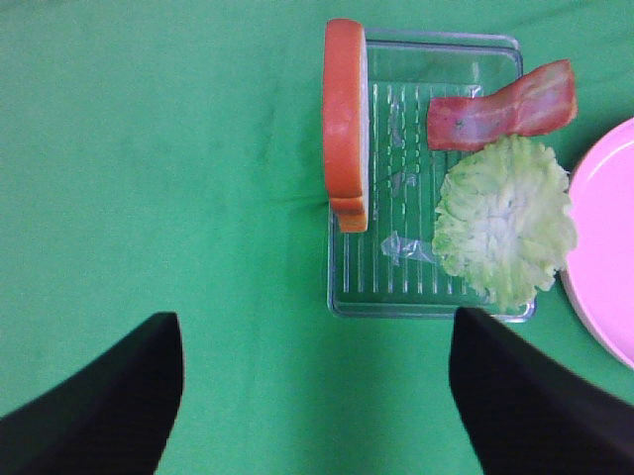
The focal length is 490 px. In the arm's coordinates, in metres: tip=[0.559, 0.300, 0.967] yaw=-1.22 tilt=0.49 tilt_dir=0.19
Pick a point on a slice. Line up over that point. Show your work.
Slice: pixel (344, 111)
Where the gripper would land: (280, 297)
Offset right in the picture ≈ 0.023 m
Offset up in the picture ≈ 0.095 m
Picture right, in the arm's axes = (cos(yaw), sin(yaw)) = (cos(-1.22), sin(-1.22)) = (0.344, -0.939)
Picture up, in the arm's axes = (-sin(yaw), cos(yaw)) = (0.939, 0.344)
Move = offset right × picture right + offset up × picture up = 0.023 × (0.344, -0.939) + 0.095 × (0.939, 0.344) = (0.097, 0.011) m
Goal = tip + move = (0.559, 0.300) + (0.097, 0.011) = (0.656, 0.311) m
Distance to move = √(0.097² + 0.011²) = 0.098 m
Lined up before the move (within 0.02 m)? 0.098 ≥ 0.02, so no
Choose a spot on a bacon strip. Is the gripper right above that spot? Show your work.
Bacon strip: pixel (536, 104)
Where the gripper would land: (280, 297)
Offset right in the picture ≈ 0.161 m
Offset up in the picture ≈ 0.129 m
Picture right, in the arm's axes = (cos(yaw), sin(yaw)) = (cos(-1.22), sin(-1.22)) = (0.344, -0.939)
Picture up, in the arm's axes = (-sin(yaw), cos(yaw)) = (0.939, 0.344)
Move = offset right × picture right + offset up × picture up = 0.161 × (0.344, -0.939) + 0.129 × (0.939, 0.344) = (0.177, -0.107) m
Goal = tip + move = (0.559, 0.300) + (0.177, -0.107) = (0.736, 0.193) m
Distance to move = √(0.177² + (-0.107)²) = 0.207 m
Lined up (within 0.02 m)? 0.207 ≥ 0.02, so no
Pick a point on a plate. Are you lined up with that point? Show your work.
Plate: pixel (597, 277)
Where the gripper would land: (280, 297)
Offset right in the picture ≈ 0.231 m
Offset up in the picture ≈ 0.018 m
Picture right, in the arm's axes = (cos(yaw), sin(yaw)) = (cos(-1.22), sin(-1.22)) = (0.344, -0.939)
Picture up, in the arm's axes = (-sin(yaw), cos(yaw)) = (0.939, 0.344)
Move = offset right × picture right + offset up × picture up = 0.231 × (0.344, -0.939) + 0.018 × (0.939, 0.344) = (0.096, -0.211) m
Goal = tip + move = (0.559, 0.300) + (0.096, -0.211) = (0.655, 0.089) m
Distance to move = √(0.096² + (-0.211)²) = 0.232 m
Lined up (within 0.02 m)? 0.232 ≥ 0.02, so no
